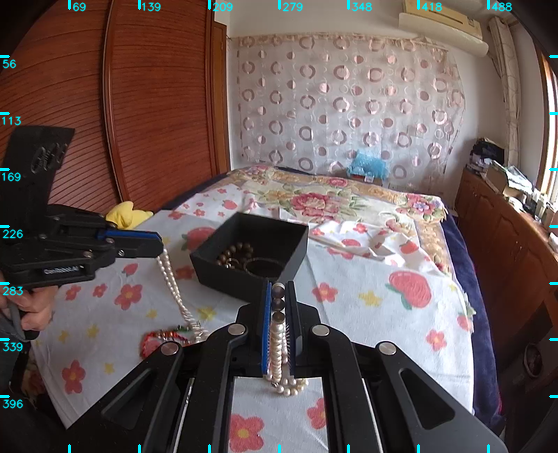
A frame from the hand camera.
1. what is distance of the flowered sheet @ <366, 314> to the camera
Approx. 247 mm.
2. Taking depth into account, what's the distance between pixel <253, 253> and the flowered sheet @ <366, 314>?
Approx. 196 mm.
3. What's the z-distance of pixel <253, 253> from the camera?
Approx. 346 mm.
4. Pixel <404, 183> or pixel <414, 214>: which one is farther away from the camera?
Pixel <404, 183>.
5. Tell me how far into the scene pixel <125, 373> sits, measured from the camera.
Approx. 166 mm.
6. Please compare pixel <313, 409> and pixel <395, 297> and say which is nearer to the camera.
Pixel <313, 409>.
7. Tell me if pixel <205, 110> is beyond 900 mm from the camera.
Yes.
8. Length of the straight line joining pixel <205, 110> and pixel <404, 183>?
Approx. 1769 mm.
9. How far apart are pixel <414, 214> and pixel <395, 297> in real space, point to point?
Approx. 988 mm.
